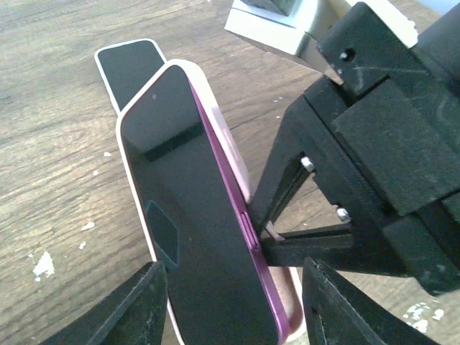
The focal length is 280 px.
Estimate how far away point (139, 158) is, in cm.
18.2
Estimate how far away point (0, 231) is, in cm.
23.6
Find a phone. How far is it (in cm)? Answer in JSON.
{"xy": [128, 64], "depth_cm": 33.1}
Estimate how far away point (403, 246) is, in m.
0.07
